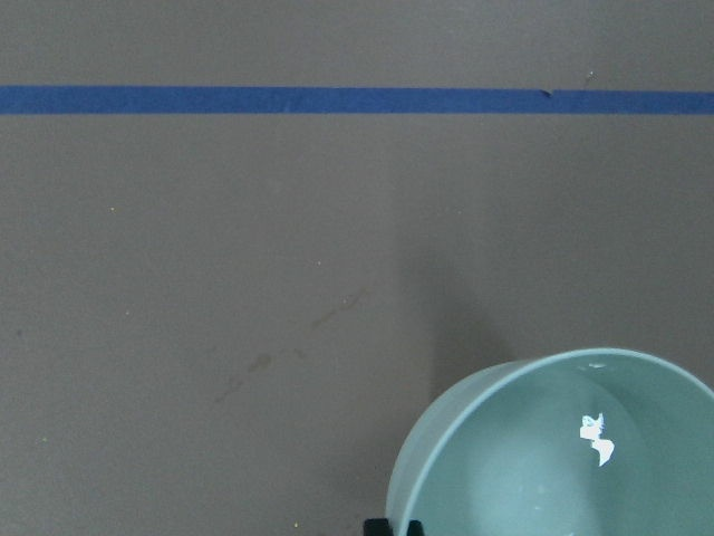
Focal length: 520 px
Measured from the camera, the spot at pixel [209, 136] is 7.6 in away.
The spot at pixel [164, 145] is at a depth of 7.5 in.
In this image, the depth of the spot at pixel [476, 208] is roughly 8.5 in.
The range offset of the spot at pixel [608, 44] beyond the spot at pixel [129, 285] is 1.2 in.
